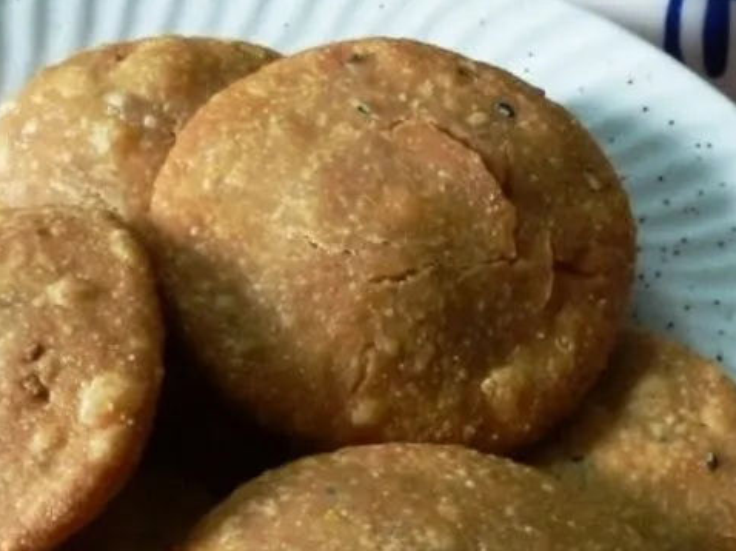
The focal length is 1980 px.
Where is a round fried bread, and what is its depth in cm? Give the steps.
Location: (391, 250)
Endpoints: (154, 199), (627, 297)
Apparent size = √((627 - 154)² + (297 - 199)²) = 483 px
Physical size ≈ 7.8 cm
Distance = focal length × physical size / apparent size = 1980 × 7.8 / 483 = 32.0 cm
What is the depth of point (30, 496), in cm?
29.3
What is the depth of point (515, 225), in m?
0.32
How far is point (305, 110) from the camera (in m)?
0.33
